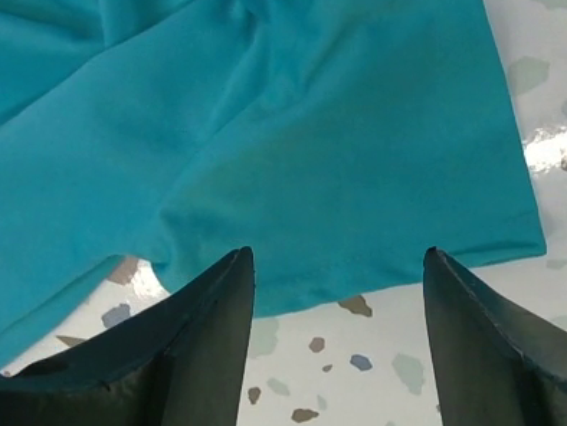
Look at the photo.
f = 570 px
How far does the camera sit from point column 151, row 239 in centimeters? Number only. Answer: 22.8
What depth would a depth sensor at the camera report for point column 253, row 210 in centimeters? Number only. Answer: 21.9
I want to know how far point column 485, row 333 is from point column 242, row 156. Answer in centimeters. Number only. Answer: 13.6
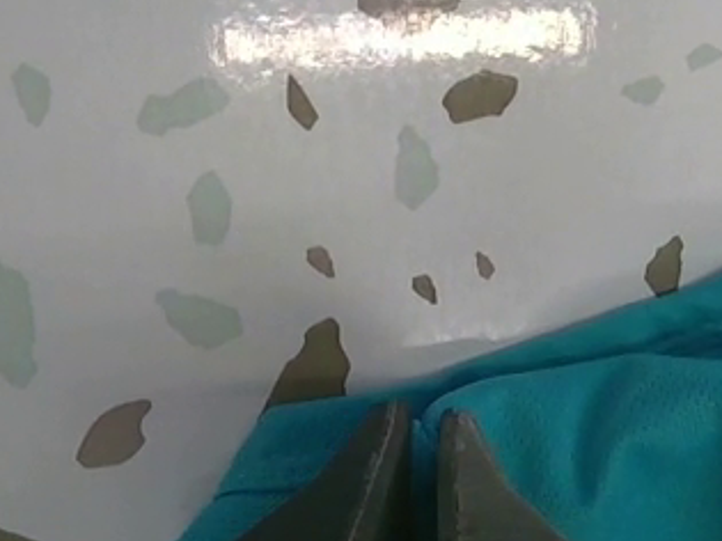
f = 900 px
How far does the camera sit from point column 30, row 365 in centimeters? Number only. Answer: 14.7
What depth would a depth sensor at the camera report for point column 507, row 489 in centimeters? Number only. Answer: 10.3
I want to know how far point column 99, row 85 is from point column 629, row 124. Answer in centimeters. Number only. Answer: 9.2
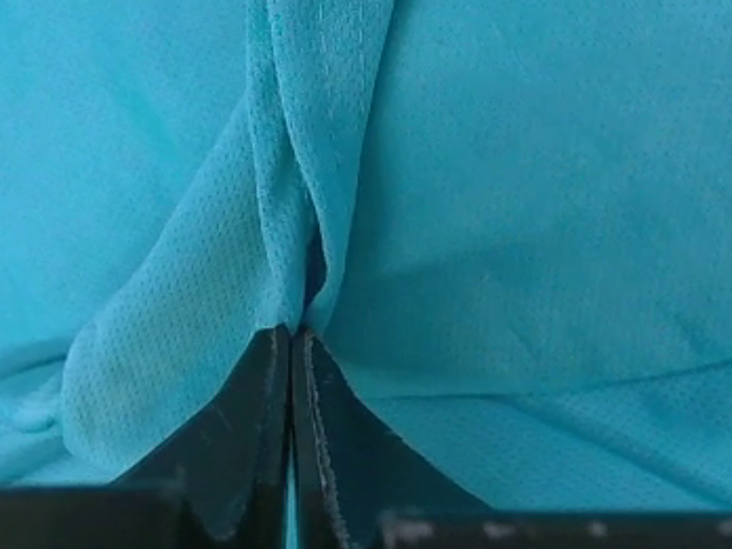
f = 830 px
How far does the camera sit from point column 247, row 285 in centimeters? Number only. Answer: 14.7
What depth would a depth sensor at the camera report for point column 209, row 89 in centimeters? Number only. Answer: 14.6
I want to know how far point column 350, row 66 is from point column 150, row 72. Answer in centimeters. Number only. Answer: 4.1
